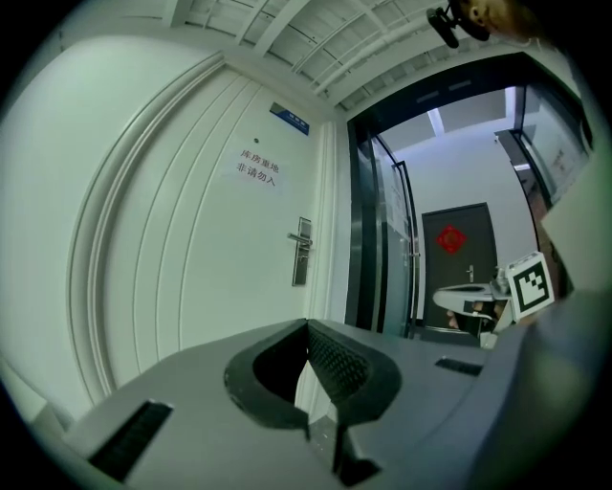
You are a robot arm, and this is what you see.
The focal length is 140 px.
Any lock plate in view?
yes
